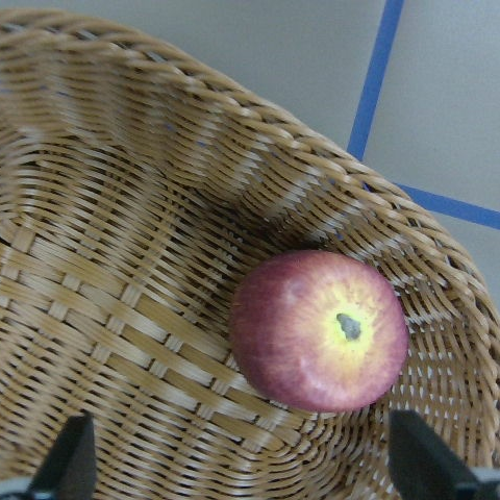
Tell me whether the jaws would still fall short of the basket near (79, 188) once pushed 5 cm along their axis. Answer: yep
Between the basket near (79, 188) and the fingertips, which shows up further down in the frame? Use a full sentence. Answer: In the frame, the fingertips appear further down.
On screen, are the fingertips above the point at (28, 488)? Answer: Yep.
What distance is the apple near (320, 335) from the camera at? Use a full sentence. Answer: From the lens, the apple near (320, 335) is about 20.0 cm away.
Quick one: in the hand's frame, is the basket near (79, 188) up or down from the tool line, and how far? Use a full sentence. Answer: In the wrist camera image, the vertical offset of the basket near (79, 188) from the gripper's pointing line is 8.2 cm up.
